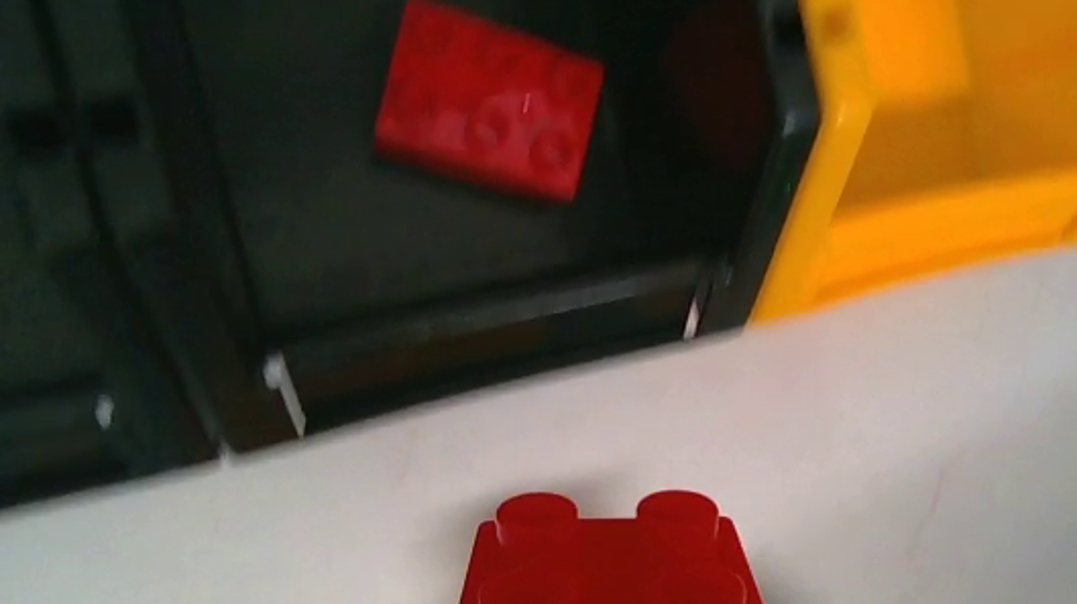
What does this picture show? It shows a red toy brick inside a dark bin next to a yellow-orange bin, with another red brick in the foreground.
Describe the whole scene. Dark plastic bins and a yellow-orange bin stand side by side on a pale surface. A red toy brick with studs lies inside one of the dark bins. Another red studded brick is at the bottom edge of the view, in front of the bins.
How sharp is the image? Somewhat blurry and grainy
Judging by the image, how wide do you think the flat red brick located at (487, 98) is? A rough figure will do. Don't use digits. Five centimetres.
